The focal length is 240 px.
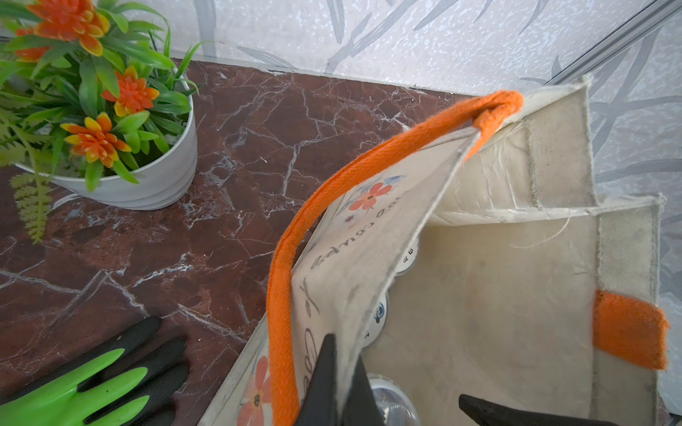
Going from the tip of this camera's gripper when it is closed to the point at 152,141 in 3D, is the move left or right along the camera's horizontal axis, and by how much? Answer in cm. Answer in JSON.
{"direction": "left", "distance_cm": 15.0}

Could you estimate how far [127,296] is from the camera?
24.5cm

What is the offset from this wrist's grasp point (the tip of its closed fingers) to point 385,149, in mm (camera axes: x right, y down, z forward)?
(22, -78, 19)

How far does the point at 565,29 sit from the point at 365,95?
1.467 ft

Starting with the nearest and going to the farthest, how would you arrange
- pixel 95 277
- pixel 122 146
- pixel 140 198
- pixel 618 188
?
pixel 122 146 → pixel 140 198 → pixel 95 277 → pixel 618 188

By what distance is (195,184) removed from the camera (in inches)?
11.90

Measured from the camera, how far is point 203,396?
24.2 centimetres

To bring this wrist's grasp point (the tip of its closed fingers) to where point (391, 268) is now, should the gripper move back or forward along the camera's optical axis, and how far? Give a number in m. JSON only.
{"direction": "back", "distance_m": 0.017}

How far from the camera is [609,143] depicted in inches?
22.38

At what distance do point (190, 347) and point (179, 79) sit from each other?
0.246 m

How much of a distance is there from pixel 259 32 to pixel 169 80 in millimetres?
250

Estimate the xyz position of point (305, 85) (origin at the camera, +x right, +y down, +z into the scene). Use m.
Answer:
(-0.059, -0.205, 0.412)

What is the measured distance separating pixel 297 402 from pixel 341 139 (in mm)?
361

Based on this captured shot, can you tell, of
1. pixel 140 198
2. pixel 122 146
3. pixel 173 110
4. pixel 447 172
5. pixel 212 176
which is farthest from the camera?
pixel 212 176

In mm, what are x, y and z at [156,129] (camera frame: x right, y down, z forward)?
(-143, -61, 186)

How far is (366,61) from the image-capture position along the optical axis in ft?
1.514

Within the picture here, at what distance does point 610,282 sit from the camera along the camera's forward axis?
18.0 centimetres

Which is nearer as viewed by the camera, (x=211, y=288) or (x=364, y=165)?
(x=364, y=165)

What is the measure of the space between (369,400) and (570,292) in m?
0.231

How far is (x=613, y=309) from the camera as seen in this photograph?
0.179m

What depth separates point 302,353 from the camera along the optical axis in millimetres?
103

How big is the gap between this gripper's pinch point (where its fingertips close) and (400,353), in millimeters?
229

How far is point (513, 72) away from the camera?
0.579m

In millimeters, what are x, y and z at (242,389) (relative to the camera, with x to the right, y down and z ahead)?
(-98, 167, 240)

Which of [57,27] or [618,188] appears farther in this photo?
[618,188]

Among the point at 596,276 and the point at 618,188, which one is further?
the point at 618,188
